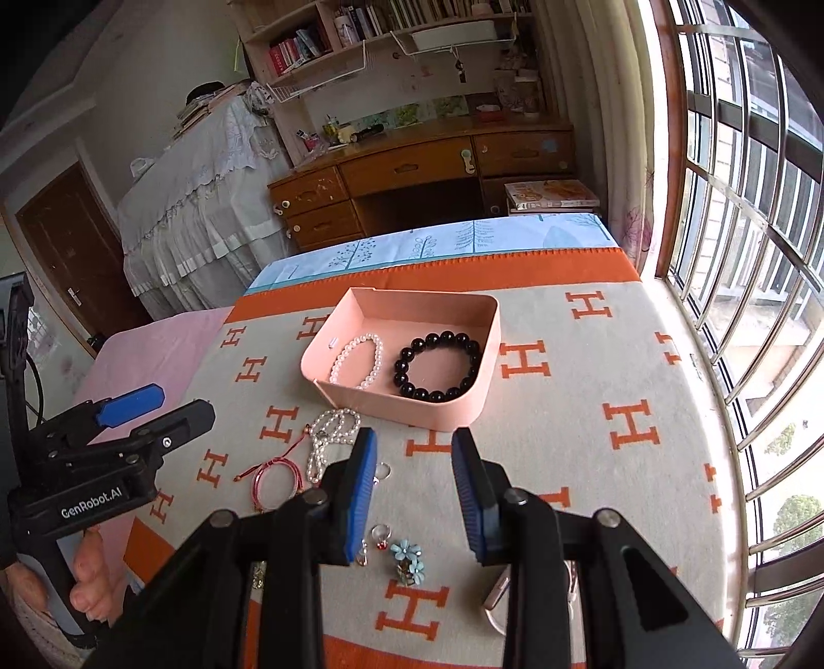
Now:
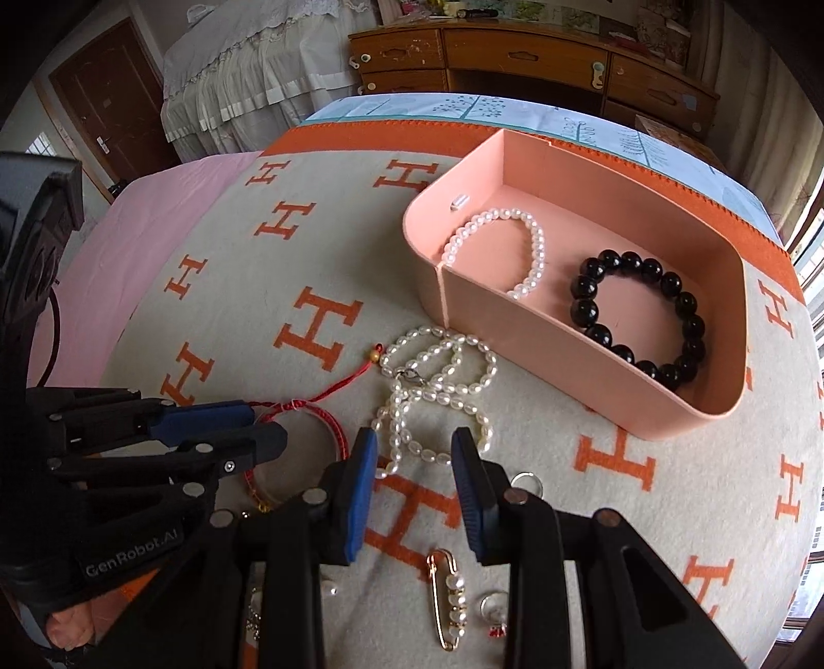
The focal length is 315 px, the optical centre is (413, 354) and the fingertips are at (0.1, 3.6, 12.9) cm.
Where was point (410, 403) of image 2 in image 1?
[324, 446]
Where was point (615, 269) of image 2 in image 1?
[422, 347]
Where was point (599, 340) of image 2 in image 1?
[405, 390]
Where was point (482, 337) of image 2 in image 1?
[351, 408]
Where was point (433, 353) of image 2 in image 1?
[330, 421]
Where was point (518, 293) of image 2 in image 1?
[367, 381]
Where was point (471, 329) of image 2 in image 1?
[347, 405]
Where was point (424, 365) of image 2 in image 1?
[327, 427]
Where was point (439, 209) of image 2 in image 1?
[322, 351]
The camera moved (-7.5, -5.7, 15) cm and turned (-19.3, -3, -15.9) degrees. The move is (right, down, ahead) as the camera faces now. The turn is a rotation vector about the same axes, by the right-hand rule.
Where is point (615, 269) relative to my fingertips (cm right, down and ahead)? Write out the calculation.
Match in image 1: (422, 347)
Lens distortion: too large to triangulate
Depth by eye ≈ 14.8 cm
Right of the camera ≈ 11.5 cm
Down from the camera ≈ -4.8 cm
Offset = (right, down, depth) - fingertips = (11.5, -4.8, 14.8) - (0.1, 3.6, 12.9) = (11.4, -8.4, 1.9) cm
Would closing now pinch that exact spot? no
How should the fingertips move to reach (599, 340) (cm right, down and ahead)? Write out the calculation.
Match in image 1: (405, 390)
Lens distortion: too large to triangulate
Depth by eye ≈ 13.0 cm
Right of the camera ≈ 8.8 cm
Down from the camera ≈ -0.7 cm
Offset = (right, down, depth) - fingertips = (8.8, -0.7, 13.0) - (0.1, 3.6, 12.9) = (8.7, -4.3, 0.1) cm
Would closing now pinch that exact spot? no
